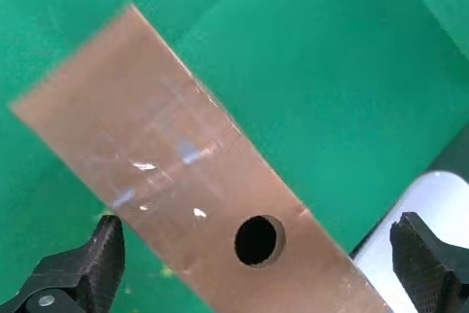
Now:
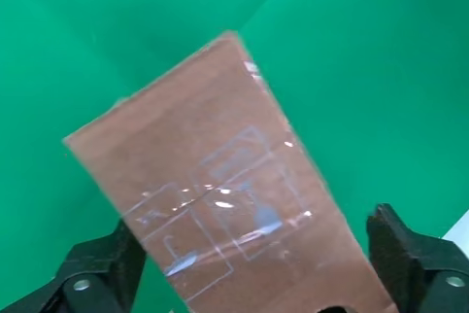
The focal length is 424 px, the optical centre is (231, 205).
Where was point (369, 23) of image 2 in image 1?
[309, 25]
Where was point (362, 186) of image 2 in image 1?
[306, 172]
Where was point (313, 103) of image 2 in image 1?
[259, 95]
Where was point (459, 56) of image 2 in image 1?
[389, 57]
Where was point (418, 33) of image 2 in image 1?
[352, 35]
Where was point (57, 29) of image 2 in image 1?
[21, 21]
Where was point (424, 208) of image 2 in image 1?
[363, 193]
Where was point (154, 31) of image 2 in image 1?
hidden
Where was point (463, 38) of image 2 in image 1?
[392, 41]
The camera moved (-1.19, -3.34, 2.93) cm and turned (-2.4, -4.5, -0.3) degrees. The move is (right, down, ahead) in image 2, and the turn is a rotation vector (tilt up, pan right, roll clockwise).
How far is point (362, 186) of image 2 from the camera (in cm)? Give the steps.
Same point in image 1: (306, 172)
Lens distortion: small
Without the rotation = (306, 172) rotated by (2.4, 4.5, 0.3) degrees = (342, 154)
Disparity in y = 154 - 186 = -32 px
Pixels from centre = 154 - 205 = -51 px
Depth = (focal length × move down - pixels from centre × move ahead) / disparity = (424 × (-3.34) - (-51) × 2.93) / (-32) = (-1416.16 - (-149.43)) / (-32) = -1266.73 / (-32) = 39.6 cm
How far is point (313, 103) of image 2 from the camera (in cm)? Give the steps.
Same point in image 1: (259, 95)
Lens distortion: small
Without the rotation = (259, 95) rotated by (2.4, 4.5, 0.3) degrees = (294, 75)
Disparity in y = 75 - 103 = -28 px
Pixels from centre = 75 - 205 = -130 px
Depth = (focal length × move down - pixels from centre × move ahead) / disparity = (424 × (-3.34) - (-130) × 2.93) / (-28) = (-1416.16 - (-380.9)) / (-28) = -1035.26 / (-28) = 37.0 cm
